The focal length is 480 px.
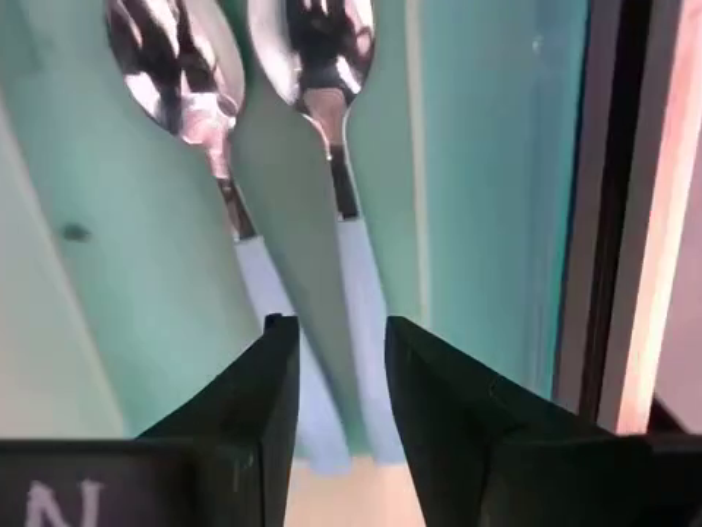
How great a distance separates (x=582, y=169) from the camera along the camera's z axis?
138mm

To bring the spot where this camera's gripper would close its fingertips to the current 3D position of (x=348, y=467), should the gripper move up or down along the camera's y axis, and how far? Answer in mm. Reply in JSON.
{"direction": "down", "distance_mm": 56}

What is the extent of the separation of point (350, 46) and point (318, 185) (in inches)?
1.48

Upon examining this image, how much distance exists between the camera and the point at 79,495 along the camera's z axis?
0.034 m

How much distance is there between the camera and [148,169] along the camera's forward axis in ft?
0.431

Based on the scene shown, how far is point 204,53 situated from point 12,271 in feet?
0.306

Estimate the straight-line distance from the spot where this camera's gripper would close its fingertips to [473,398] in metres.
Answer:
0.043

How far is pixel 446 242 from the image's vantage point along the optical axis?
5.74 inches

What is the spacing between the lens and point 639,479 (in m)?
0.040

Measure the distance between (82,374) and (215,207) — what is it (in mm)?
79

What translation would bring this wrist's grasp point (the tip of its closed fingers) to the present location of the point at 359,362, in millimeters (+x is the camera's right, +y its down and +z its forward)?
(2, 14, 47)

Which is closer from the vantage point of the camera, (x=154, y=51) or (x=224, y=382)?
(x=224, y=382)

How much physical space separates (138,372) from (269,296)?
0.057m

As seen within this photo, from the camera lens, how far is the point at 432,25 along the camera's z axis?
122 millimetres

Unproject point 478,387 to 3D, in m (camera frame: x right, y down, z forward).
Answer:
(0.019, 0.019, 0.074)

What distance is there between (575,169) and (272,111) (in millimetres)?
86

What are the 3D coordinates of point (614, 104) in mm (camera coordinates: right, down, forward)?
(67, -41, 128)

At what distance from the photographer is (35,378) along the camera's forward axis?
0.156m

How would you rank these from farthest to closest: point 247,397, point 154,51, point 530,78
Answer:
point 530,78 > point 154,51 > point 247,397

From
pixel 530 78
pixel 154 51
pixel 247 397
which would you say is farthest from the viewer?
pixel 530 78

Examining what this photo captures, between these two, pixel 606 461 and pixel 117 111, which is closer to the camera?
pixel 606 461

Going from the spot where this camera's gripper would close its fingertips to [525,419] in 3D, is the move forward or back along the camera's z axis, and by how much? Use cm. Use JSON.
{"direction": "back", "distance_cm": 4.5}

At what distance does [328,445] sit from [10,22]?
15.9 cm

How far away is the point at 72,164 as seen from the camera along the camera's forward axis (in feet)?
0.421

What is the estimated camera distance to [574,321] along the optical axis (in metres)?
0.158

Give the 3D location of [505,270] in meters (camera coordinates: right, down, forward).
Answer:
(0.047, 0.002, 0.151)

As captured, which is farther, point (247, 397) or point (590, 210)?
point (590, 210)
